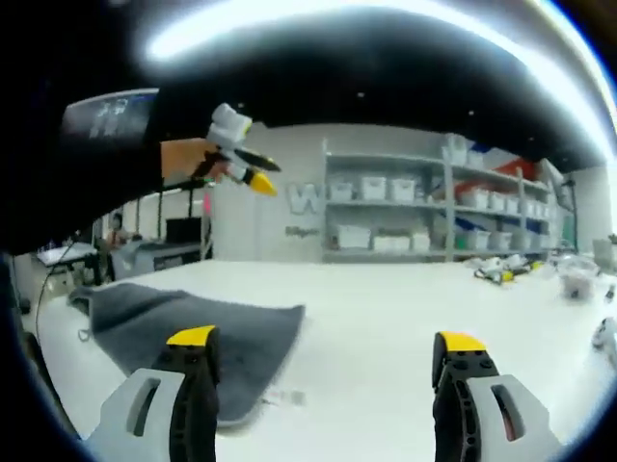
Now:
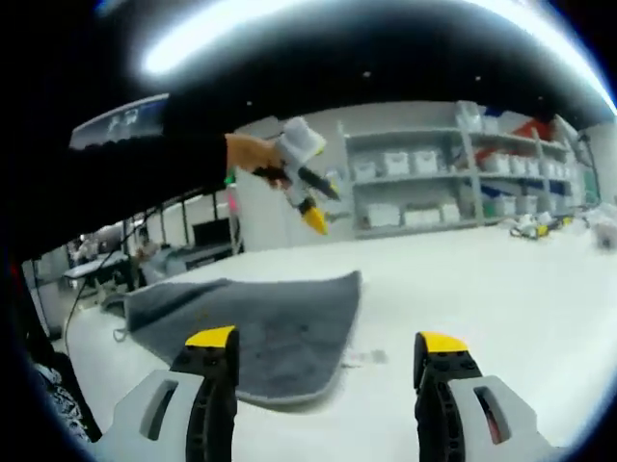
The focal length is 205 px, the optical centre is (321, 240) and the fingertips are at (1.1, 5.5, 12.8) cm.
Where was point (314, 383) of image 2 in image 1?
[236, 412]
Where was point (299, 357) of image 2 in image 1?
[230, 385]
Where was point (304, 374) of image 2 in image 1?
[229, 402]
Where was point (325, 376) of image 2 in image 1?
[246, 408]
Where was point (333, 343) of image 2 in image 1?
[260, 377]
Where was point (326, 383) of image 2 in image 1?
[246, 414]
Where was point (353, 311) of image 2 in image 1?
[286, 348]
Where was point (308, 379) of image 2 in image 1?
[231, 407]
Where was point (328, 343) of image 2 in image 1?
[256, 376]
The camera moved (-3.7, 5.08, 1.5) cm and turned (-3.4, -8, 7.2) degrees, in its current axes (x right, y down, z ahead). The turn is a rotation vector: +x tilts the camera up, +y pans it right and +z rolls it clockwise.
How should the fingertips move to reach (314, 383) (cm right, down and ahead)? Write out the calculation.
Match in image 1: (236, 412)
Lens distortion: too large to triangulate
Estimated depth ≈ 14.0 cm
Right of the camera ≈ -0.6 cm
Down from the camera ≈ 11.9 cm
From the fingertips = (right, down, depth) - fingertips = (-0.6, 11.9, 14.0) - (1.1, 5.5, 12.8) = (-1.7, 6.4, 1.2) cm
Between the fingers? no
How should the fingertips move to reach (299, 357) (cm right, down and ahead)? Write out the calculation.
Match in image 1: (230, 385)
Lens distortion: too large to triangulate
Estimated depth ≈ 18.0 cm
Right of the camera ≈ -2.2 cm
Down from the camera ≈ 11.7 cm
From the fingertips = (right, down, depth) - fingertips = (-2.2, 11.7, 18.0) - (1.1, 5.5, 12.8) = (-3.3, 6.2, 5.2) cm
Between the fingers? no
